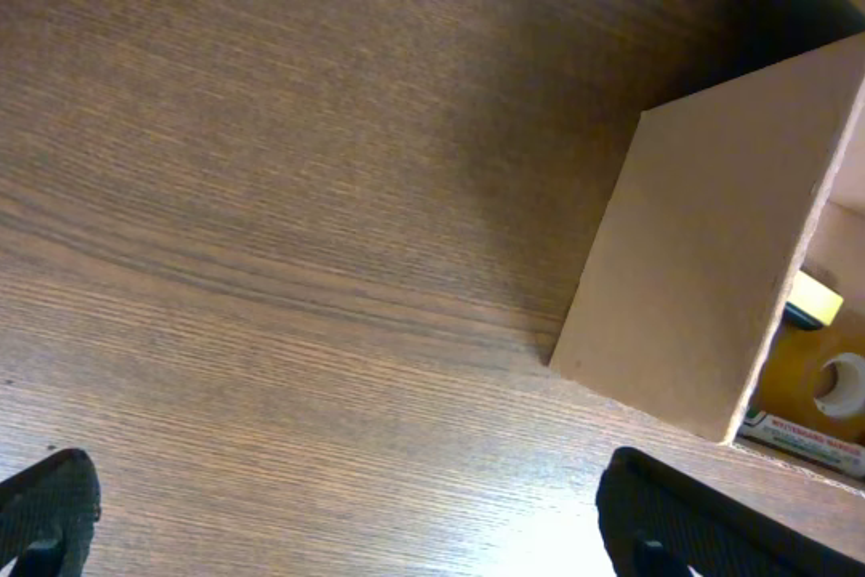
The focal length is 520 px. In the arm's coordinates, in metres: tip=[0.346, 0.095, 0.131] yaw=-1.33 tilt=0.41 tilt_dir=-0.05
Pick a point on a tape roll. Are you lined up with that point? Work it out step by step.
Tape roll: at (816, 366)
Spot straight below the gripper: (315, 345)
Error right in the image ≈ 0.264 m
Error up in the image ≈ -0.013 m
Image right, in the arm's axes = (cos(yaw), sin(yaw)) = (cos(-1.33), sin(-1.33)) = (0.238, -0.971)
Image up, in the arm's axes = (-sin(yaw), cos(yaw)) = (0.971, 0.238)
Move = error right × image right + error up × image up = 0.264 × (0.238, -0.971) + (-0.013) × (0.971, 0.238) = (0.050, -0.259) m
Target = tip + move = (0.346, 0.095) + (0.050, -0.259) = (0.396, -0.164) m
Distance to move = √(0.050² + (-0.259)²) = 0.264 m
Lined up (within 0.02 m)? 0.264 ≥ 0.02, so no
